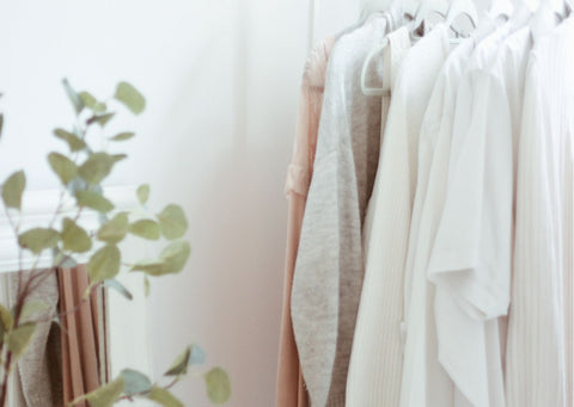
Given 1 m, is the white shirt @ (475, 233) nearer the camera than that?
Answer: nope
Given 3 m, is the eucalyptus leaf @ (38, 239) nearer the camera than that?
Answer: yep
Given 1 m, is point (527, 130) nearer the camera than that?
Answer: nope
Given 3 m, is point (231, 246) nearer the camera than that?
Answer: yep
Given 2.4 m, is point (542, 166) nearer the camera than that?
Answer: yep
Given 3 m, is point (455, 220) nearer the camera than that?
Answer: yep
